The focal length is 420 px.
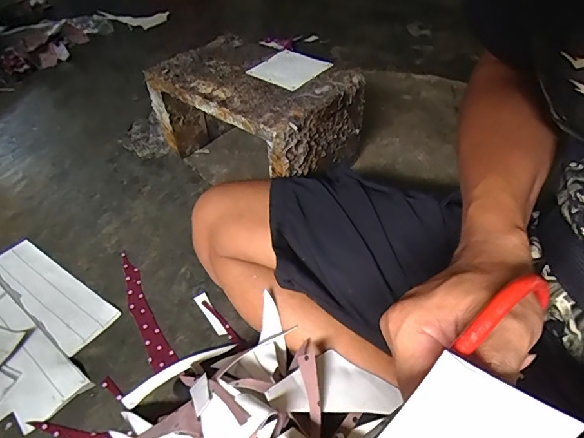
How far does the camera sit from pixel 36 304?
582 millimetres

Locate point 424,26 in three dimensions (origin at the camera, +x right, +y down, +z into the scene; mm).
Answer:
(395, -576, 1256)

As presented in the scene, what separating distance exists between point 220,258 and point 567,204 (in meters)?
0.347

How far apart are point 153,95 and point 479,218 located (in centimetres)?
60.4

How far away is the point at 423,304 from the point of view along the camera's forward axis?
9.21 inches

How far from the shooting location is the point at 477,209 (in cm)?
29.4

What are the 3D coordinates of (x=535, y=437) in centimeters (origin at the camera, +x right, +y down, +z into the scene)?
(9.7, 8.7, 16.8)

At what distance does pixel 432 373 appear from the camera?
0.182 m

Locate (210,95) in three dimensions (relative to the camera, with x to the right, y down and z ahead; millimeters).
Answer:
(-124, -188, 638)

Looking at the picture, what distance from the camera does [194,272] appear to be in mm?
615

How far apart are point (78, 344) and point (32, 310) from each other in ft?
0.318

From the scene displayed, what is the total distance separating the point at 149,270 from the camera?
0.617 metres

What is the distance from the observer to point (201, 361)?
50.6 centimetres

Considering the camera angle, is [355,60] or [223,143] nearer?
[223,143]

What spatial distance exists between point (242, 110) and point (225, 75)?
4.54 inches

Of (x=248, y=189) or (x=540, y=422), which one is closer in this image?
(x=540, y=422)

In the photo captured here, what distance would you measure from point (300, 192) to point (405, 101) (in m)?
0.564

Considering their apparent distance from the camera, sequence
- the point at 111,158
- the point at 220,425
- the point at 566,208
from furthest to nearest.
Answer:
the point at 111,158, the point at 220,425, the point at 566,208

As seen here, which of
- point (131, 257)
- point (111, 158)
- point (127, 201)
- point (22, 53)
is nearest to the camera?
point (131, 257)

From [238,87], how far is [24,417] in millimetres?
512

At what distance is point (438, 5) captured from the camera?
136.1 centimetres

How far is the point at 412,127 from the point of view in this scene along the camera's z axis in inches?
34.00

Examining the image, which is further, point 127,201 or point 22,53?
point 22,53
